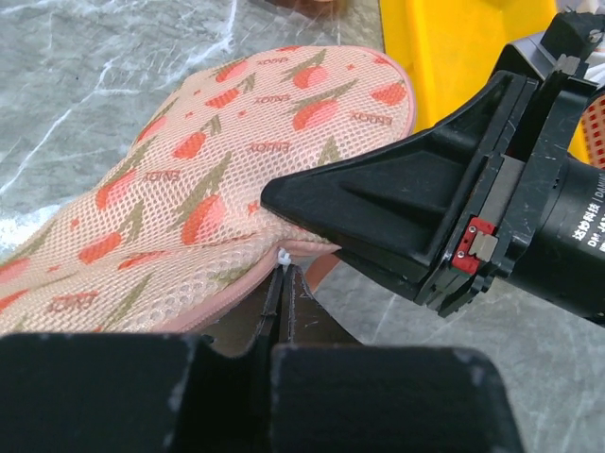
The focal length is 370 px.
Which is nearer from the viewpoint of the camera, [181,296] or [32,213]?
[181,296]

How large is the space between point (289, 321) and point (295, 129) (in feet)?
0.389

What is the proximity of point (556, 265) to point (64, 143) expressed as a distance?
0.281 m

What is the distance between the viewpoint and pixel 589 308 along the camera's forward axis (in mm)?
137

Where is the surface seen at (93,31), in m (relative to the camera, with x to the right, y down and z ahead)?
(-0.150, -0.143, 0.264)

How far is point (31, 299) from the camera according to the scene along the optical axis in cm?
13.6

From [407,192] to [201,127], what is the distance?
0.348 ft

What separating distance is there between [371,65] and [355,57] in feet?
0.043

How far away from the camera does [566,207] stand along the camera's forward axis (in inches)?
5.09

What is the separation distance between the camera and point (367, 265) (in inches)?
6.37

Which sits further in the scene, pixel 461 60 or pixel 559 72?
pixel 461 60

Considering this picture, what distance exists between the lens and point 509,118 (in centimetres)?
14.9

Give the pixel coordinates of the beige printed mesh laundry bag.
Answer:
(217, 160)

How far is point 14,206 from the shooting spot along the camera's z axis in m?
0.224

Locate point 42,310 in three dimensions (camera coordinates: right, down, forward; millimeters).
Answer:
(-93, 29, 131)

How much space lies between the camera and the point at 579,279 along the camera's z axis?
0.132m

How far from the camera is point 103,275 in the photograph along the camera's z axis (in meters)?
0.140
